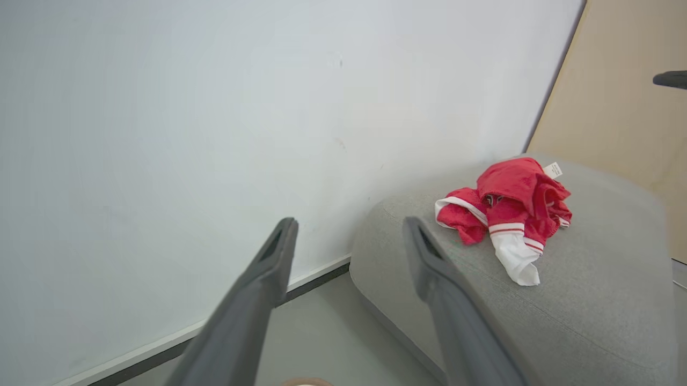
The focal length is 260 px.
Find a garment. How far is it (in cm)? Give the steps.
Pixel: (513, 207)
Opposite edges: (490, 239), (543, 169)
Size in pixels = √((543 − 490)² + (239 − 169)²) = 88 px
Physical size ≈ 13.9 cm
Distance from the camera = focal length × physical size ÷ size in pixels = 260 × 13.9 ÷ 88 = 41.1 cm
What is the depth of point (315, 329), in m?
0.674
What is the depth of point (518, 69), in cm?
104.4
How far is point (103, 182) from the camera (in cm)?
35.5
